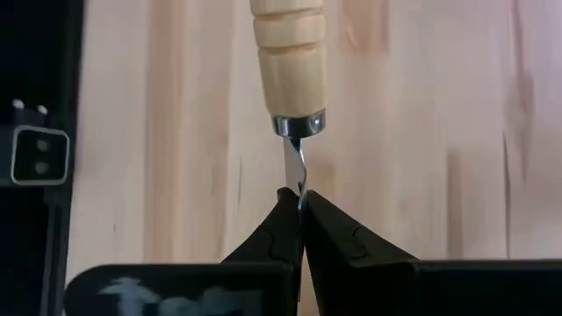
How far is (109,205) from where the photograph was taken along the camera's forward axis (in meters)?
0.246

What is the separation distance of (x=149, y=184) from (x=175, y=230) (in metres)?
0.045

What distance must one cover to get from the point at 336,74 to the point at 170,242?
19.7 centimetres

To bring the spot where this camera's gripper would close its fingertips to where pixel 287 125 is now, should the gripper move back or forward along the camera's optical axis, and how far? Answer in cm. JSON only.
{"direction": "back", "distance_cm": 2.4}

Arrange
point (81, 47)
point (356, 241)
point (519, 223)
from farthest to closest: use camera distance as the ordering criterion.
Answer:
point (81, 47) > point (519, 223) > point (356, 241)

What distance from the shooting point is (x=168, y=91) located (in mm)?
248

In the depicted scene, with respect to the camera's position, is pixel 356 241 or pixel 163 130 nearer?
pixel 356 241

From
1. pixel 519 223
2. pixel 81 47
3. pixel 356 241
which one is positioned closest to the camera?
pixel 356 241

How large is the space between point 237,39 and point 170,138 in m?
0.103

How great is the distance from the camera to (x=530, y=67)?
222 millimetres

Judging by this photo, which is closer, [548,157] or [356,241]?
[356,241]

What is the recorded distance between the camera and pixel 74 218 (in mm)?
248

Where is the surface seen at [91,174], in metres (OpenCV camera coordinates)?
(-0.165, 0.016, 0.249)

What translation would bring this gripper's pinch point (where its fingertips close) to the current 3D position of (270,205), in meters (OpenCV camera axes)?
(-0.018, 0.022, 0.124)

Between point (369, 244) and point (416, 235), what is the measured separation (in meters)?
0.184

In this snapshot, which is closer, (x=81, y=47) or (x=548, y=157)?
(x=548, y=157)

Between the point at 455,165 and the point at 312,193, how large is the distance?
17.5 cm

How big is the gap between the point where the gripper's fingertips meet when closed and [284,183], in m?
0.125

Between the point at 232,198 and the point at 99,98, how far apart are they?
15.1cm

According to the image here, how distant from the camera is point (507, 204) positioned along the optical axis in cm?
21.7

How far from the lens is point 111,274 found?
0.035 m

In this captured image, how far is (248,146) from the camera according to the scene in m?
0.239

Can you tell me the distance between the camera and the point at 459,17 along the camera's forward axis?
0.753ft

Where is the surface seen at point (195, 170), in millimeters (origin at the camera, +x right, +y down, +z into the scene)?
(-71, 12, 241)

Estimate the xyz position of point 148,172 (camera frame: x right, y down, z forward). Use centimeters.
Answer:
(-11.2, 1.4, 24.5)

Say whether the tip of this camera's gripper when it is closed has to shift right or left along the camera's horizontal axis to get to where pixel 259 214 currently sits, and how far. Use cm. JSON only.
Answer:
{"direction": "left", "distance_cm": 2.7}

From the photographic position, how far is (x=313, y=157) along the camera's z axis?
233 mm
